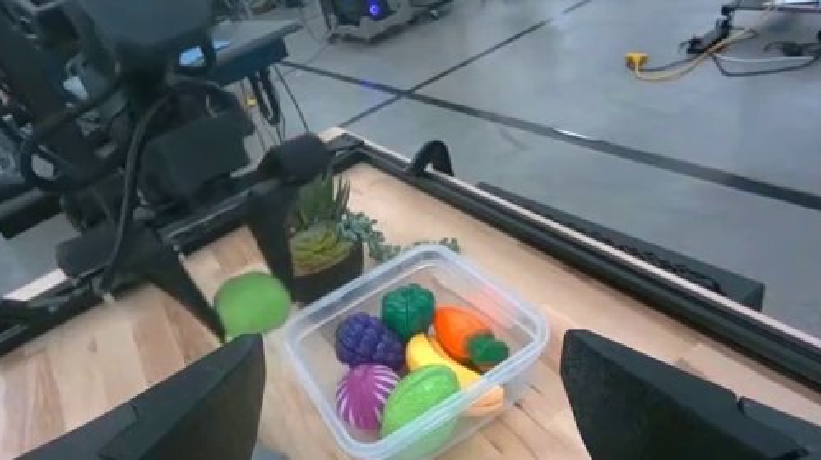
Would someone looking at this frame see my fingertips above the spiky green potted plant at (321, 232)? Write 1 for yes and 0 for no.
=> 0
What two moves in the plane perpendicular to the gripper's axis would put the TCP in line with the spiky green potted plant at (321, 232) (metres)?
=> left 0.054 and down 0.109
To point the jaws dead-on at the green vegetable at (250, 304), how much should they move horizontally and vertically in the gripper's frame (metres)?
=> left 0.084 and down 0.092
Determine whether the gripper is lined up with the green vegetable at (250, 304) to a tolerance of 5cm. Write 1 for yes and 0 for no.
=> 0
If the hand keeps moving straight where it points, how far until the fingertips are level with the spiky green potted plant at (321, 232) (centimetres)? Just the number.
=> 42.1
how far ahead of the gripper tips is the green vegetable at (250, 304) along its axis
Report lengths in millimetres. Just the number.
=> 215
